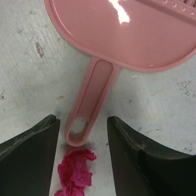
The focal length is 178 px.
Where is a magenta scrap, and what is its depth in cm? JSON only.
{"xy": [75, 172], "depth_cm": 15.8}
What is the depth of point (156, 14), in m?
0.124
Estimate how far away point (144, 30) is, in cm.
12.8
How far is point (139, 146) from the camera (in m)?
0.080
